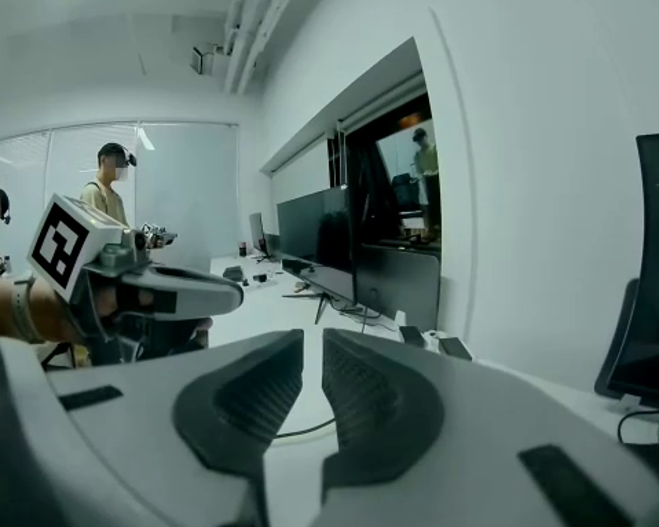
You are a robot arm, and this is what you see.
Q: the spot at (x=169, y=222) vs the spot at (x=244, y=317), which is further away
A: the spot at (x=169, y=222)
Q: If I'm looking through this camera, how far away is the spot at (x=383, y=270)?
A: 72.5cm
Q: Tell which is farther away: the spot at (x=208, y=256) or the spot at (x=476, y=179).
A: the spot at (x=208, y=256)
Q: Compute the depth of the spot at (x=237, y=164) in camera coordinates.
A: 213.0cm
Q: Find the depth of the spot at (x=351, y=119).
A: 106.1cm
